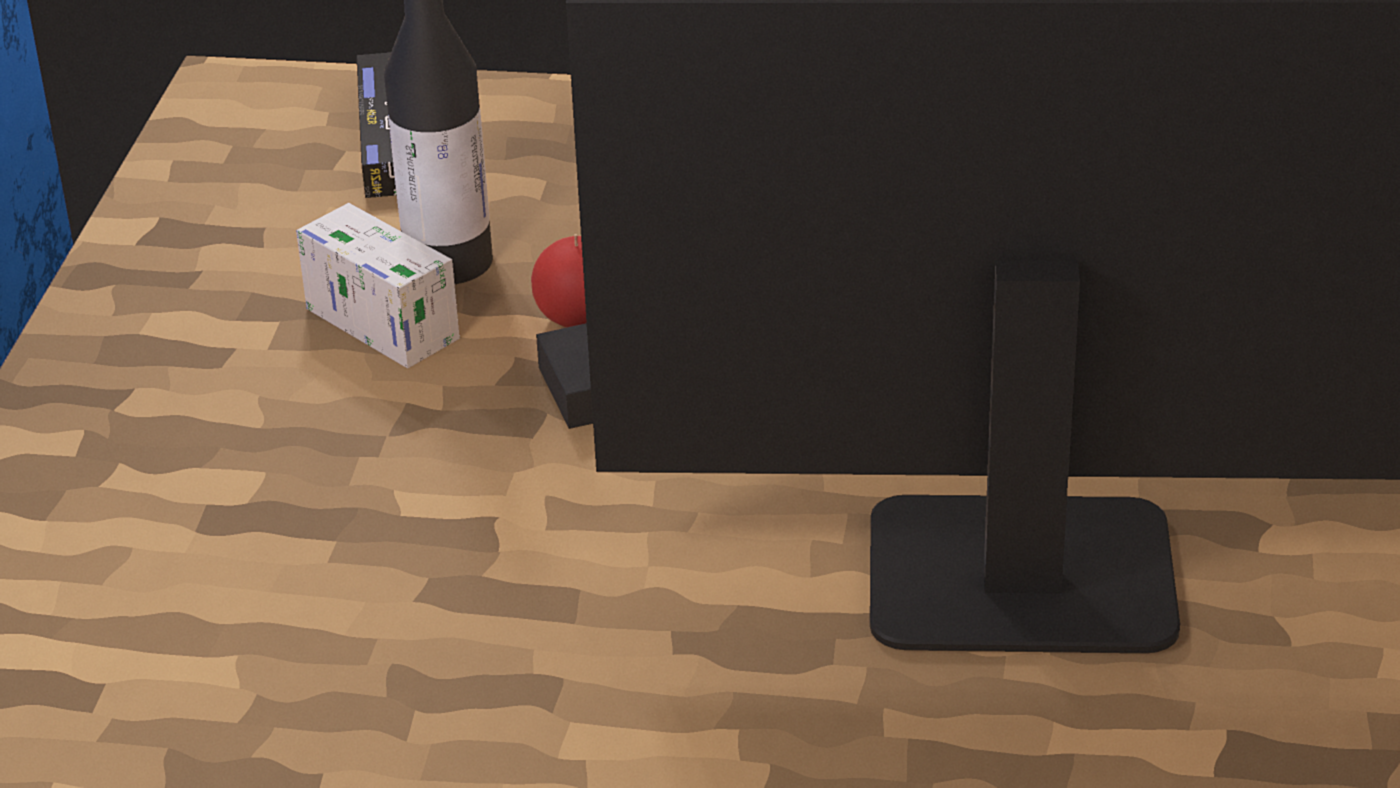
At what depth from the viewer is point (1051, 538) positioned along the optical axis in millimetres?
2017

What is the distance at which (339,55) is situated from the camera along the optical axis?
13.234 ft

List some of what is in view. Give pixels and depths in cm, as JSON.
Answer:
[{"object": "monitor", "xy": [994, 273], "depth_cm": 191.9}]

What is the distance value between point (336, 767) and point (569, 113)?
876 mm

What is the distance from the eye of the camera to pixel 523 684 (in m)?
2.000

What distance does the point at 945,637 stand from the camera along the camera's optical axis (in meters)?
2.012

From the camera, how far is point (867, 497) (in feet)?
7.084

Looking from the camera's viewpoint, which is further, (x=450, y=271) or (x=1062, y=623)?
(x=450, y=271)

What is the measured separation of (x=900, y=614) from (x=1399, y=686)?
35.0 centimetres

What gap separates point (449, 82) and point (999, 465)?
0.603 meters

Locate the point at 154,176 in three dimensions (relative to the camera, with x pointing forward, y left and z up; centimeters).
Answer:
(256.7, 49.2, 19.6)

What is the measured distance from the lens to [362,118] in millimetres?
2570

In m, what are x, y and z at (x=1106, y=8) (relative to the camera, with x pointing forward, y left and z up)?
(1.797, -0.257, 0.243)

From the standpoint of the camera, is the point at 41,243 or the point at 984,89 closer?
the point at 984,89

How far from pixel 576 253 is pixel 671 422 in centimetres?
34.4

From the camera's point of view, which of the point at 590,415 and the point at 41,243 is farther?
the point at 41,243

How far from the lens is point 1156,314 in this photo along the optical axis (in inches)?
76.04

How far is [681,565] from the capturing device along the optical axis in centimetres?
210.0
